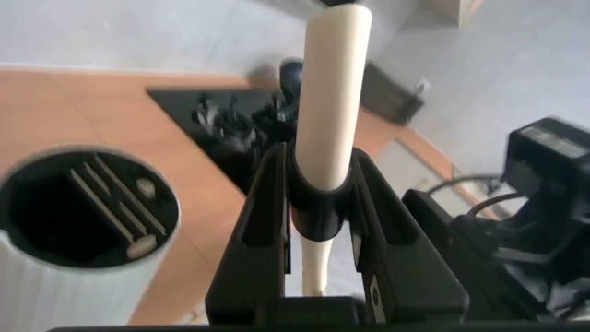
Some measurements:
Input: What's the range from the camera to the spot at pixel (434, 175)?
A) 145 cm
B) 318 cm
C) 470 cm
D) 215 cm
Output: A
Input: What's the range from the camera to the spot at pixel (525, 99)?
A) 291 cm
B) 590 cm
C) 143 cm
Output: C
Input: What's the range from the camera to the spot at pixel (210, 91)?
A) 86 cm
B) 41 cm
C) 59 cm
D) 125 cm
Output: A
